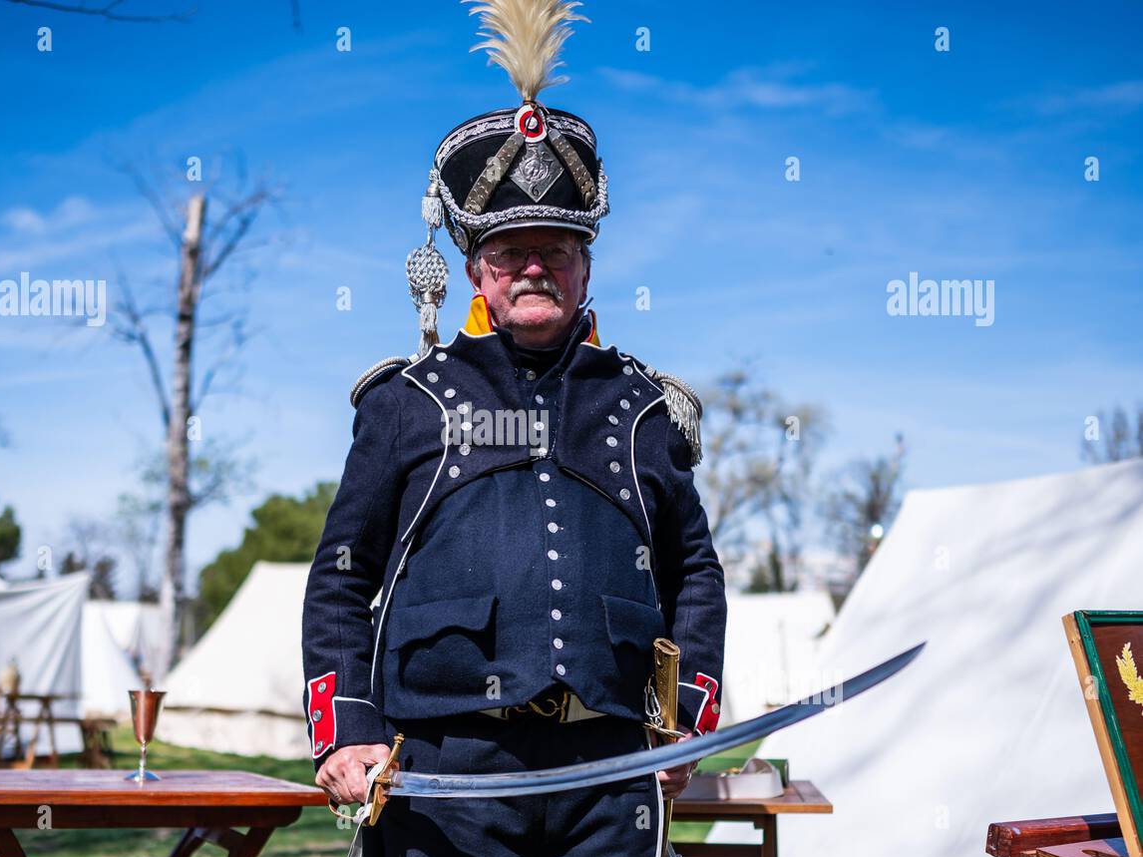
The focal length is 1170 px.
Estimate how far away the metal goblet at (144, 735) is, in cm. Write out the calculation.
Opposite edges: (147, 688), (146, 781)
Real size ≈ 28.9 cm
Apparent size = √((147 − 146)² + (781 − 688)²) = 93 px
Distance = focal length × real size ÷ apparent size = 1170 × 28.9 ÷ 93 = 363.6 cm
